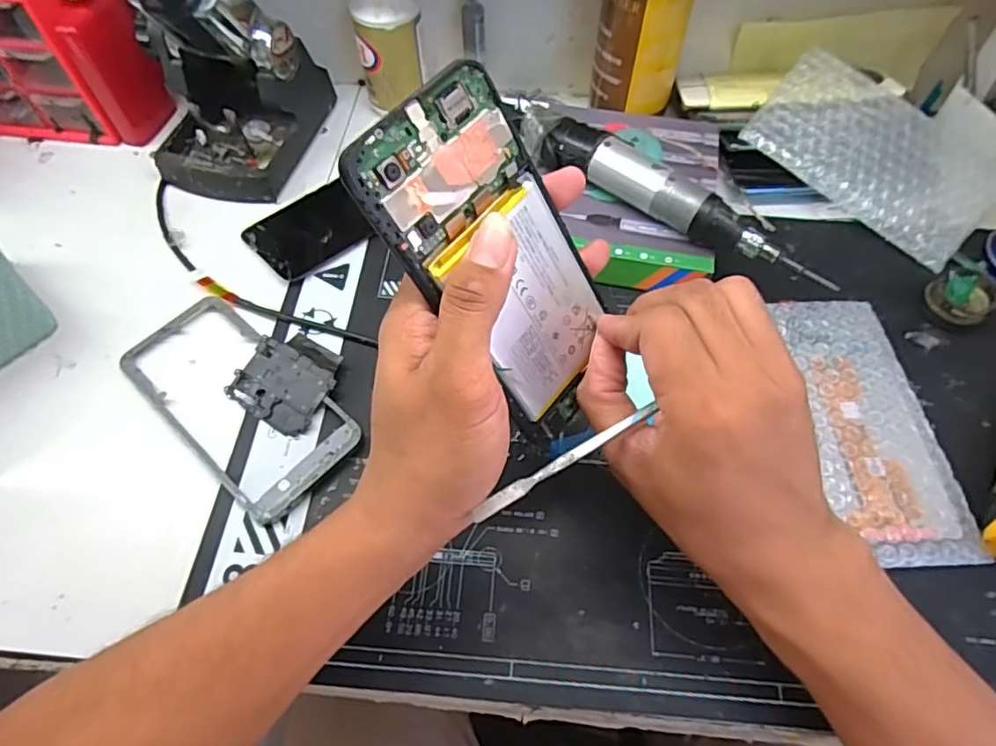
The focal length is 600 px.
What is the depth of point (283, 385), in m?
0.37
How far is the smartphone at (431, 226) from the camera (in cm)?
25.8
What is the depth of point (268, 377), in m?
0.37
